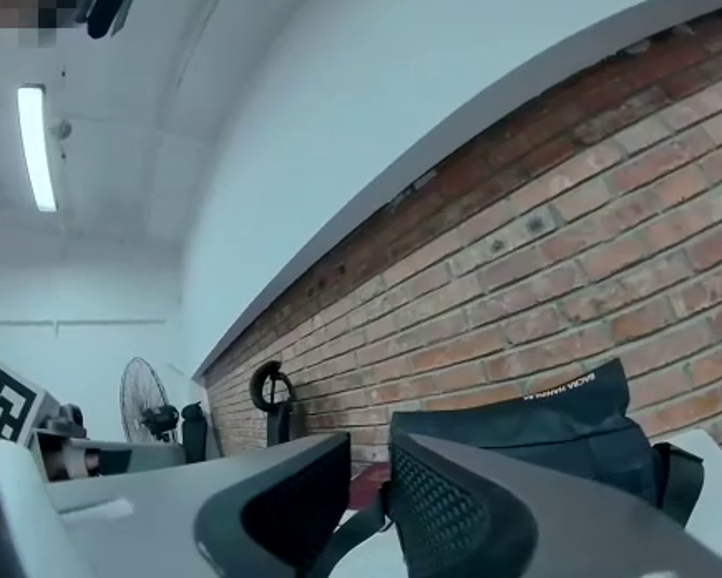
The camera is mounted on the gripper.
- pixel (322, 409) depth: 845 millimeters
- 3D dist pixel (278, 432) to pixel (264, 198): 850 millimeters
- deeper object, pixel (278, 432) vs pixel (221, 402): pixel (221, 402)
